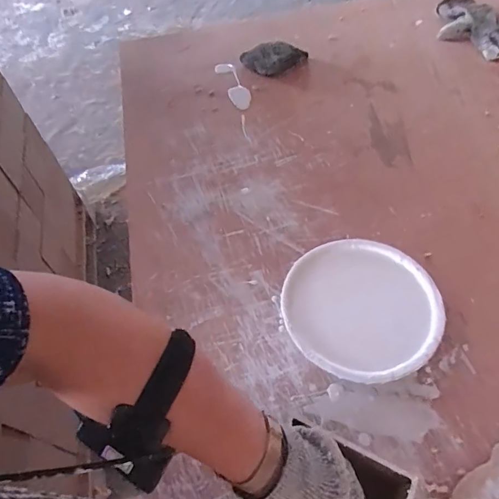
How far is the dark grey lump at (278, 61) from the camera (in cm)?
80.4
